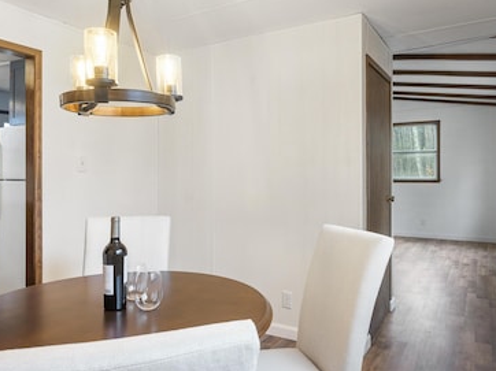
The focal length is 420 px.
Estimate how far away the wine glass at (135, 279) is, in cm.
153.7
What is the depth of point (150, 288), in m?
1.520
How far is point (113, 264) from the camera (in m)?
1.535
